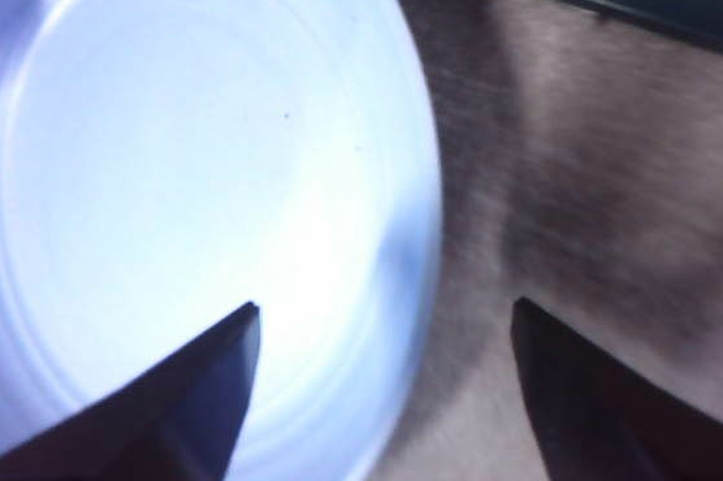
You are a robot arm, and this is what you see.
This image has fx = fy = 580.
**What movement along the gripper's own three axes takes its tips to the plate at (198, 121)? No need to be exact. Reply in plain English.**
55 mm to the left, 26 mm up and 61 mm forward in the gripper frame.

